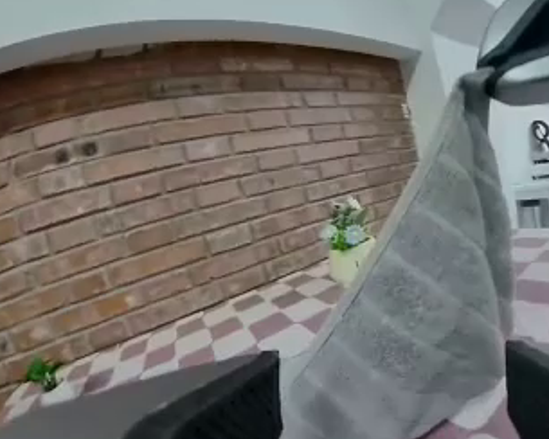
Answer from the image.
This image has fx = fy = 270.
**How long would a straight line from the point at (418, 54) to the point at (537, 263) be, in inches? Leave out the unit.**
36.7

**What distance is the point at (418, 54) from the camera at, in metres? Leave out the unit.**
0.857

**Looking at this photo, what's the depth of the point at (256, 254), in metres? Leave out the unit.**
0.779

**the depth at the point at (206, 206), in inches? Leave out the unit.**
29.3

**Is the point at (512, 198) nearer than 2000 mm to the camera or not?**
Yes

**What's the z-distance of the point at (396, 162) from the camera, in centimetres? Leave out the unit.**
95.0

